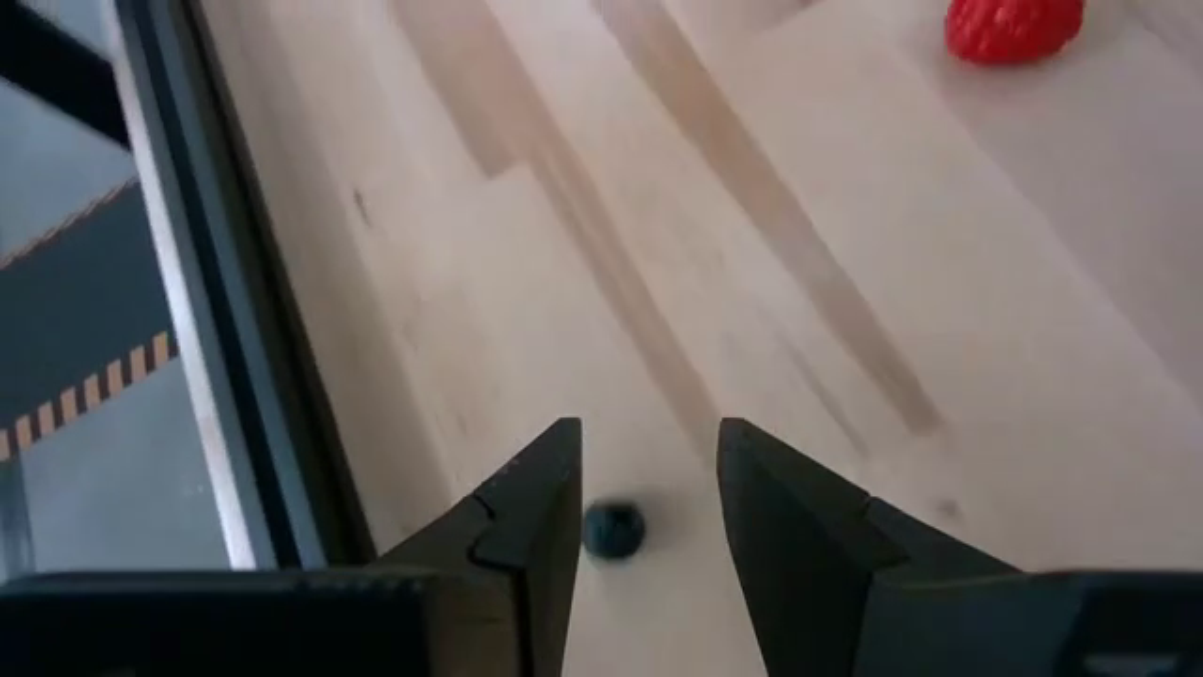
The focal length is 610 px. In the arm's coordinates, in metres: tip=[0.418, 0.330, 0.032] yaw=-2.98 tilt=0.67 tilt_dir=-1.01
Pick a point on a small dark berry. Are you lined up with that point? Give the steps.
Small dark berry: pixel (615, 531)
Where the gripper would land if it went straight down: (695, 463)
Gap right in the picture ≈ -0.018 m
Gap up in the picture ≈ -0.015 m
Picture right, in the arm's axes = (cos(yaw), sin(yaw)) = (cos(-2.98), sin(-2.98)) = (-0.987, -0.161)
Picture up, in the arm's axes = (-sin(yaw), cos(yaw)) = (0.161, -0.987)
Move = gap right × picture right + gap up × picture up = -0.018 × (-0.987, -0.161) + (-0.015) × (0.161, -0.987) = (0.015, 0.018) m
Target = tip + move = (0.418, 0.330) + (0.015, 0.018) = (0.433, 0.348) m
Length of the move = √(0.015² + 0.018²) = 0.023 m
Lined up (within 0.02 m)? 0.023 ≥ 0.02, so no
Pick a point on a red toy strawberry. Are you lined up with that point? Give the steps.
Red toy strawberry: pixel (1014, 29)
Where the gripper would land if it went straight down: (695, 463)
Gap right in the picture ≈ 0.079 m
Gap up in the picture ≈ 0.097 m
Picture right, in the arm's axes = (cos(yaw), sin(yaw)) = (cos(-2.98), sin(-2.98)) = (-0.987, -0.161)
Picture up, in the arm's axes = (-sin(yaw), cos(yaw)) = (0.161, -0.987)
Move = gap right × picture right + gap up × picture up = 0.079 × (-0.987, -0.161) + 0.097 × (0.161, -0.987) = (-0.062, -0.108) m
Target = tip + move = (0.418, 0.330) + (-0.062, -0.108) = (0.356, 0.222) m
Length of the move = √((-0.062)² + (-0.108)²) = 0.125 m
Lined up (within 0.02 m)? 0.125 ≥ 0.02, so no
